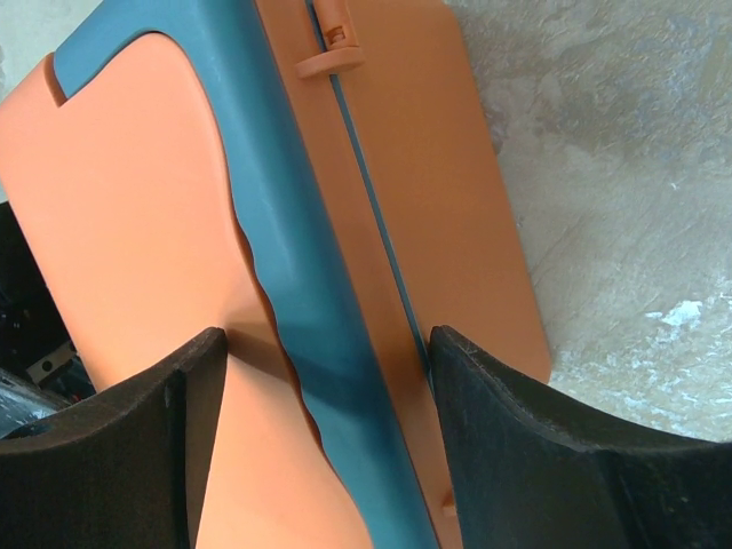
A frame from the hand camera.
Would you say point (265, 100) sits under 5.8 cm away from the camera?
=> No
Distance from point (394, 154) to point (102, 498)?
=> 12 cm
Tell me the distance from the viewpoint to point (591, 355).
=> 25 cm
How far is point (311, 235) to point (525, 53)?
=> 16 cm
